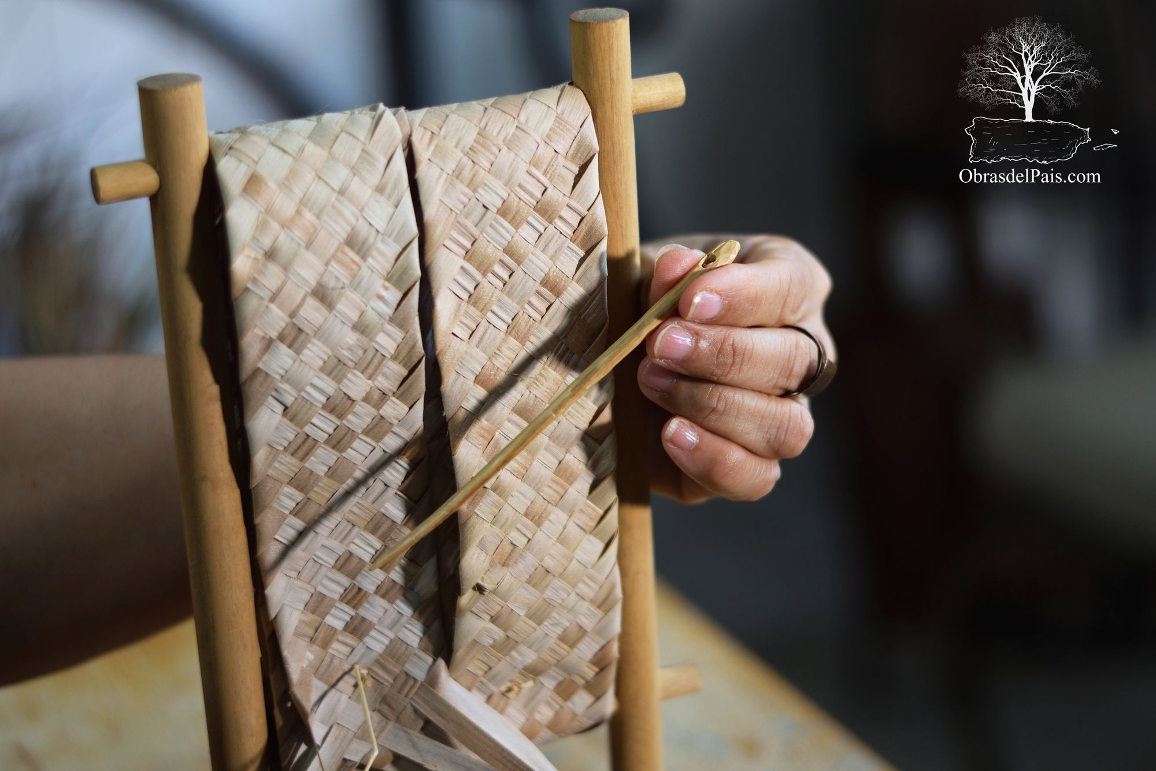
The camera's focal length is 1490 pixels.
Between the vertical wooden post near (627, 402) and the wooden dowel rod near (149, 183), the one that comes first in depth is the wooden dowel rod.
The span of the wooden dowel rod near (149, 183) along its longest direction is one hundred seventy millimetres.
